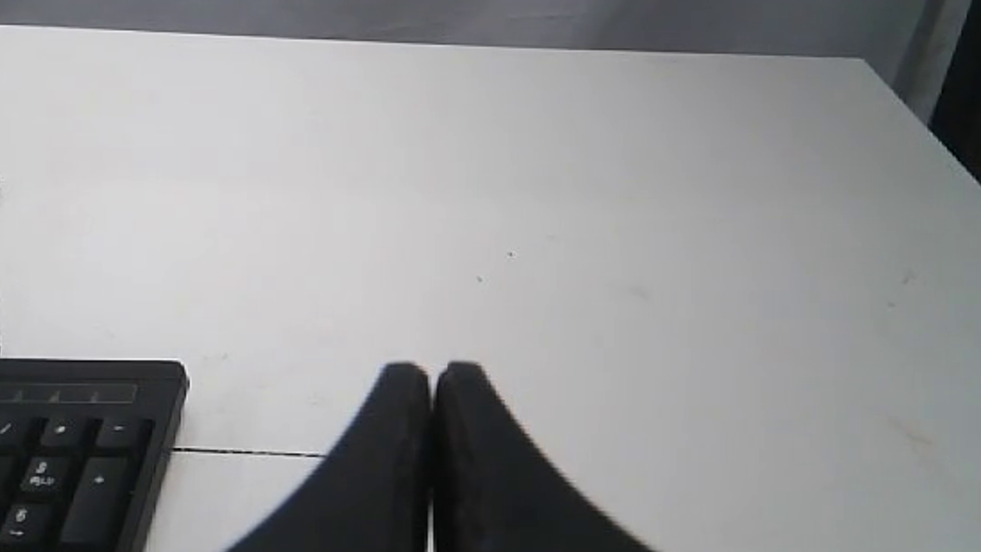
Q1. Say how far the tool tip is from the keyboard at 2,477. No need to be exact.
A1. 23cm.

